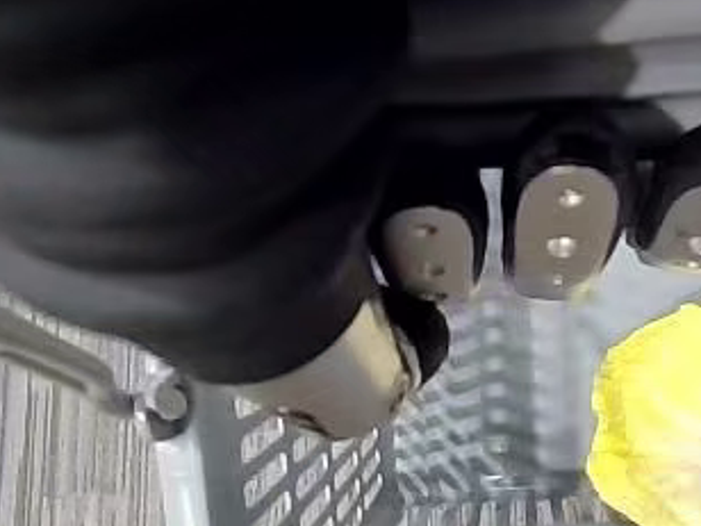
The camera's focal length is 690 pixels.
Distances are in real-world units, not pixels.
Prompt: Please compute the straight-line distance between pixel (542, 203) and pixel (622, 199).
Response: 0.9 cm

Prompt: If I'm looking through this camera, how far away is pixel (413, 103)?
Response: 7.6 cm

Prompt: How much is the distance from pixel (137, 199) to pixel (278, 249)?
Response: 1.3 cm

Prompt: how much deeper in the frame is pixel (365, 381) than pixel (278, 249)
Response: 2.7 cm

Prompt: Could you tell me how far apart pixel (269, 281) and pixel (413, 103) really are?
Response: 2.6 cm

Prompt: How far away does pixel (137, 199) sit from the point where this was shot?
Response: 5.7 cm

